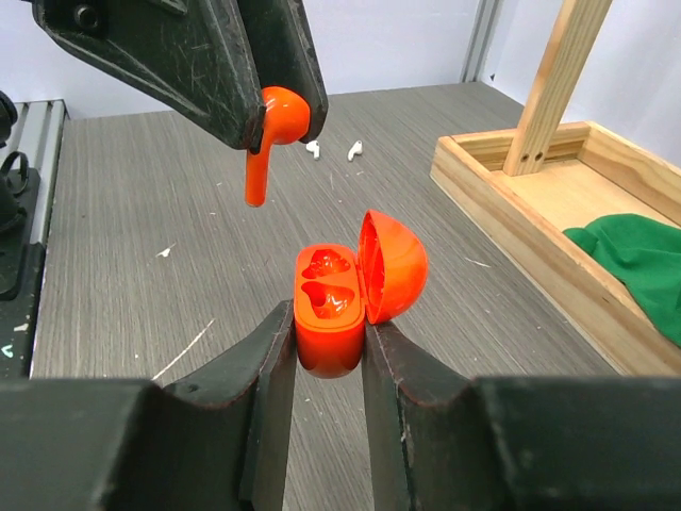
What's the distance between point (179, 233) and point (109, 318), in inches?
roughly 4.3in
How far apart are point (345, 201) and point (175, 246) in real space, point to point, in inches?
Straight line: 7.2in.
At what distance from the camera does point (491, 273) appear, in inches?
It's 15.2in away.
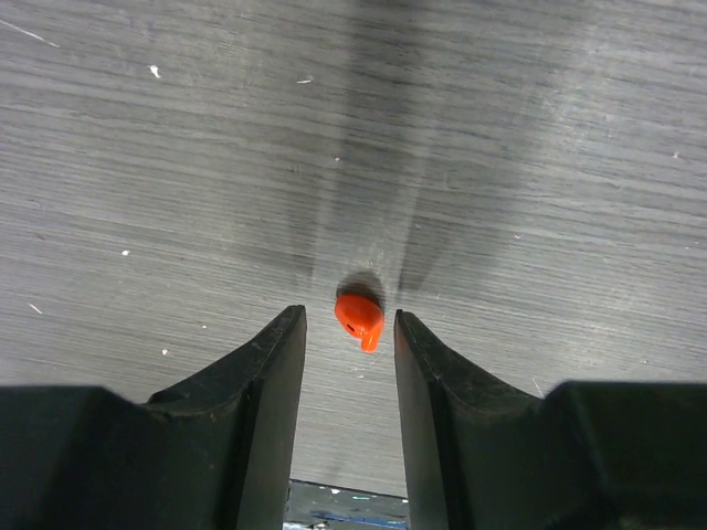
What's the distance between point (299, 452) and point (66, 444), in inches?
roughly 10.3in
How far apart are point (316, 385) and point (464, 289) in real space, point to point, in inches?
Straight line: 3.8in.
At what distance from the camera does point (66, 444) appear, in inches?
It's 1.3in away.
